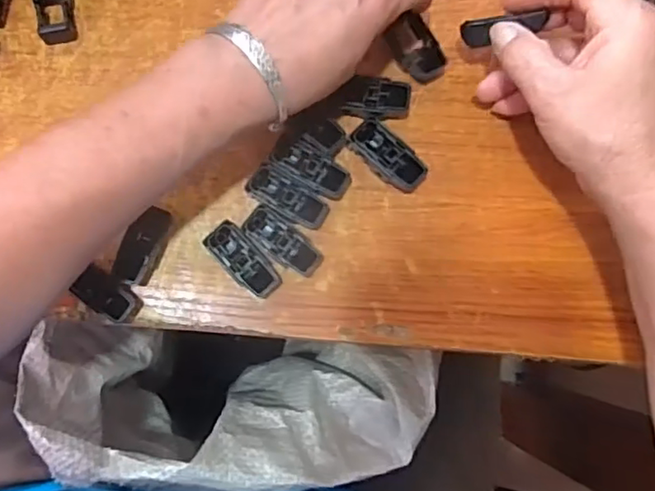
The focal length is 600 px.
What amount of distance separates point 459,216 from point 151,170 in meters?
0.204

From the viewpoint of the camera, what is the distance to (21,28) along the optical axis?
0.371 m

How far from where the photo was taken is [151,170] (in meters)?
0.278

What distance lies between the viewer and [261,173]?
36.4 centimetres

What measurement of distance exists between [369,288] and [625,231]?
13.8 cm

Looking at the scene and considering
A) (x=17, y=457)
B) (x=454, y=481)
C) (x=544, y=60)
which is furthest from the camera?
(x=454, y=481)

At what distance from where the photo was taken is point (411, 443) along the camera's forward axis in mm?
437

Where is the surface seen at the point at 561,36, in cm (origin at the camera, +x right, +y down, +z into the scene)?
(13.2, -12.4, 37.4)

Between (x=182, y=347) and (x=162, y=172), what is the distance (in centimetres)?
43.0

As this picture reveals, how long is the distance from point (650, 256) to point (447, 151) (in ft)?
0.424

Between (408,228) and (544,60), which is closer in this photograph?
(544,60)

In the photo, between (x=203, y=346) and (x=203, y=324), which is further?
(x=203, y=346)

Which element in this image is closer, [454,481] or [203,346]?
[454,481]

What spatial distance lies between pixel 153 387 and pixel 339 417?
0.925 ft

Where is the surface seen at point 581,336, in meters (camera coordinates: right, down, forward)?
(0.148, 0.053, 0.399)

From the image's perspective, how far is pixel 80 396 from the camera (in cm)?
42.0

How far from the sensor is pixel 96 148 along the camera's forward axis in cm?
26.1

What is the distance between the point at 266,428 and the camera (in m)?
0.428

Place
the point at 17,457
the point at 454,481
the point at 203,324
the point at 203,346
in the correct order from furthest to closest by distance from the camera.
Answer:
the point at 203,346 > the point at 454,481 > the point at 17,457 > the point at 203,324

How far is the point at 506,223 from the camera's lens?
15.62 inches

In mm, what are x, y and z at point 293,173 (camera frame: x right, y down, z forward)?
(-24, -45, 368)

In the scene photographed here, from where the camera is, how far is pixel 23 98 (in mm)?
366

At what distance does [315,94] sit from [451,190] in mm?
125
